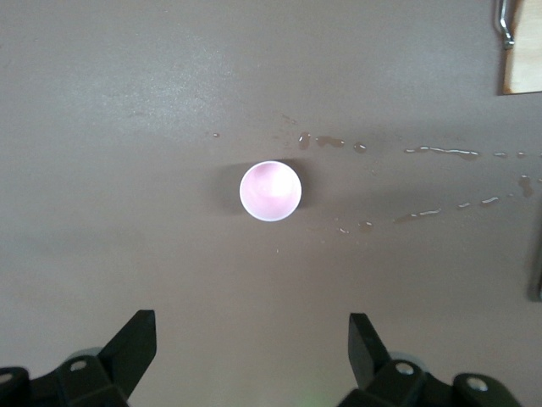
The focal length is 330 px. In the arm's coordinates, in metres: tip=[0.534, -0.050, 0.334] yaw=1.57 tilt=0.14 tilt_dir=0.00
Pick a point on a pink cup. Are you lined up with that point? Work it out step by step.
Pink cup: pixel (269, 190)
Where the gripper would land: (266, 198)
Gap right in the image: about 0.005 m
Gap up in the image: about 0.010 m
Image right, in the arm's axes = (cos(yaw), sin(yaw)) = (cos(1.57), sin(1.57)) = (0.001, 1.000)
Image up, in the arm's axes = (-sin(yaw), cos(yaw)) = (-1.000, 0.001)
Move = gap right * image right + gap up * image up = 0.005 * (0.001, 1.000) + 0.010 * (-1.000, 0.001) = (-0.010, 0.005) m
Target = tip + move = (0.534, -0.050) + (-0.010, 0.005) = (0.524, -0.045) m
Distance to move = sqrt((-0.010)^2 + 0.005^2) = 0.011 m
Lined up (within 0.02 m)? 0.011 < 0.02, so yes
